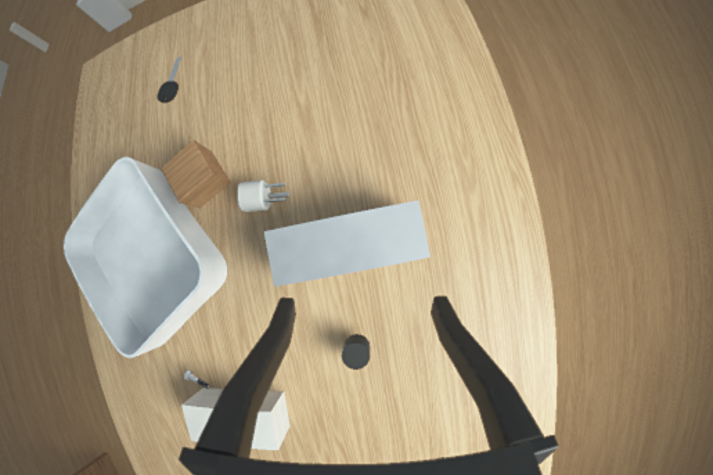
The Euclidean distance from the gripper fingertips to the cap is 97 millimeters.
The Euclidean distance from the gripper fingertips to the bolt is 219 millimeters.
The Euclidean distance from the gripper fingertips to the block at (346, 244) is 66 millimeters.
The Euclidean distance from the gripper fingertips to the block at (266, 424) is 155 millimeters.
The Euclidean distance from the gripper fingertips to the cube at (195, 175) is 182 millimeters.
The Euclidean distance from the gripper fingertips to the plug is 142 millimeters.
